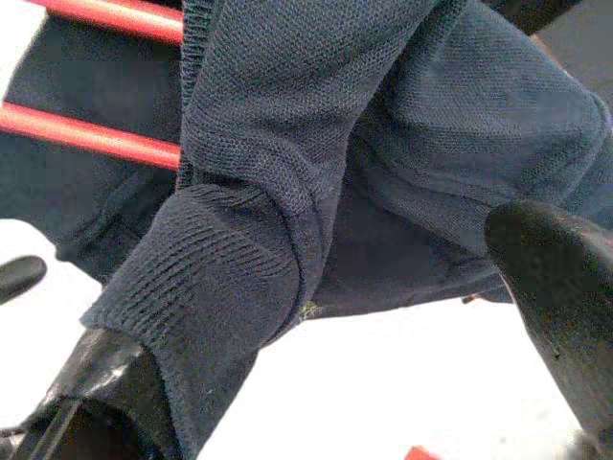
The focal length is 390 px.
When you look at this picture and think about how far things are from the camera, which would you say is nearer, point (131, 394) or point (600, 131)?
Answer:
Point (131, 394), by the look of it.
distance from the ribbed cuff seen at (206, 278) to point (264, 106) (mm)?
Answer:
~36 mm
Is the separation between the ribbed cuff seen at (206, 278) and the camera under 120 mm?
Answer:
yes
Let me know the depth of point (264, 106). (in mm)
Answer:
It's roughly 76 mm from the lens.
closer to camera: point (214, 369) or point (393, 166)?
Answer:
Point (214, 369) is closer to the camera.
